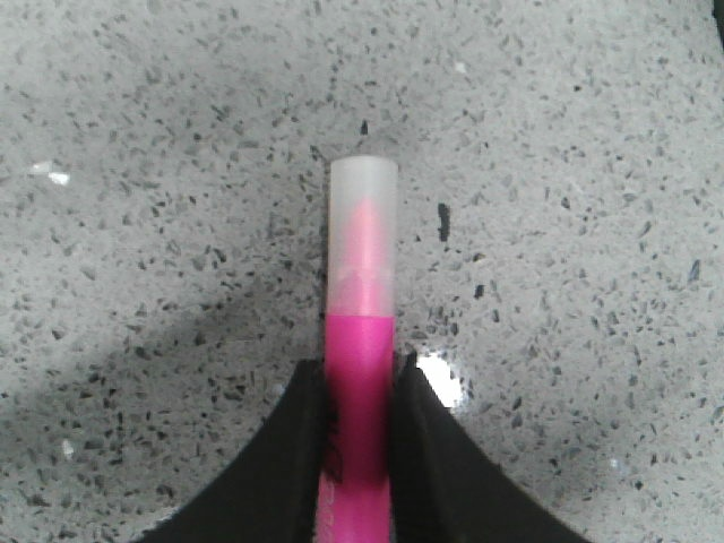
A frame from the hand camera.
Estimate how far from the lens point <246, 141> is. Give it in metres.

0.132

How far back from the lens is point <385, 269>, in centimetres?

11.3

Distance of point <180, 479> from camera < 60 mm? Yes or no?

no

